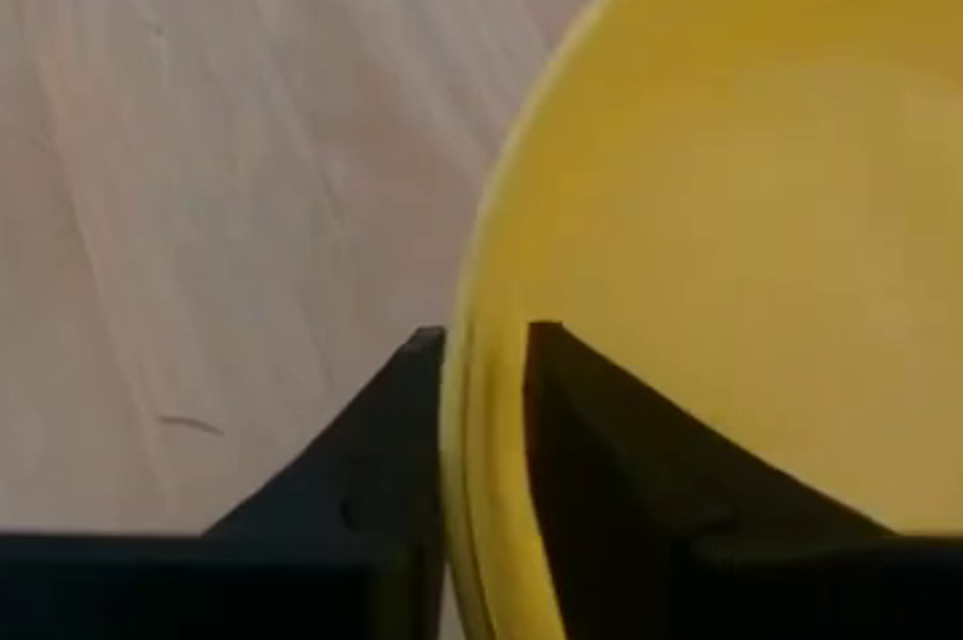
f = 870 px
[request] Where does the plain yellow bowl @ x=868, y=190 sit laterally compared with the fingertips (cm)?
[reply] 5.7 cm to the right
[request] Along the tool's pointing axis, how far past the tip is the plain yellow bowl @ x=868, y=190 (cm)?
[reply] 2.0 cm
